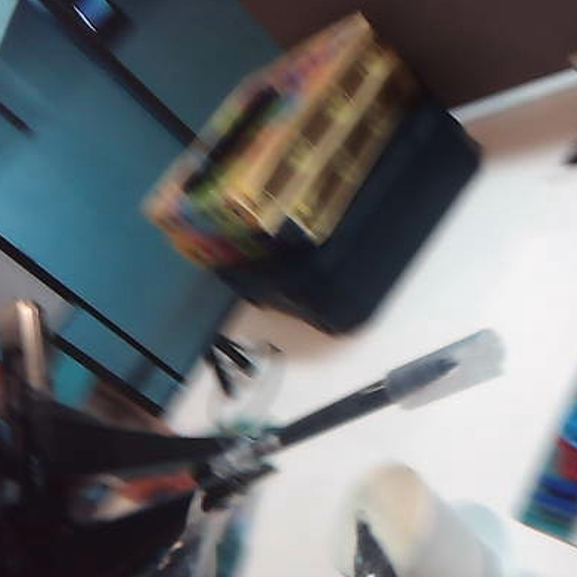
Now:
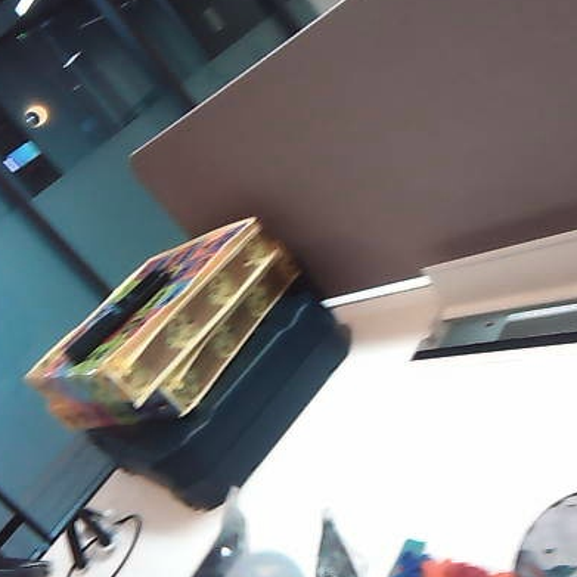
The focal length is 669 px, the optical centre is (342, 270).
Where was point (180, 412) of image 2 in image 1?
[314, 239]
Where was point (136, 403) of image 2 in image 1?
[269, 233]
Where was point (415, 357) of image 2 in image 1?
[570, 162]
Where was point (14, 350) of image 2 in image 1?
[118, 205]
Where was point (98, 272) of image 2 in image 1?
[185, 122]
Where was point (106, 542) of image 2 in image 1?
[253, 371]
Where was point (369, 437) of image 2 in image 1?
[523, 251]
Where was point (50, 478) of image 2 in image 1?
[170, 322]
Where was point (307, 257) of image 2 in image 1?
[424, 63]
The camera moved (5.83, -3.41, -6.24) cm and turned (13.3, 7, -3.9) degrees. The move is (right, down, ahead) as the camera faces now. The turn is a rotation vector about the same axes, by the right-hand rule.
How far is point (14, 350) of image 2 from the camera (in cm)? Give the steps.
Same point in image 1: (118, 205)
Lens distortion: small
With the camera's turn undone = (118, 205) rotated by (-13.3, -7, 3.9) degrees = (22, 343)
Disparity in x = 22 - 14 = 8 px, too small to triangulate
Depth by eye: about 300.5 cm
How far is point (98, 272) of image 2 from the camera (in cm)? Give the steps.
Same point in image 1: (185, 122)
Lens distortion: small
With the camera's turn undone = (185, 122) rotated by (-13.3, -7, 3.9) degrees = (106, 264)
Disparity in x = 106 - 98 = 8 px, too small to triangulate
Depth by eye: about 328.8 cm
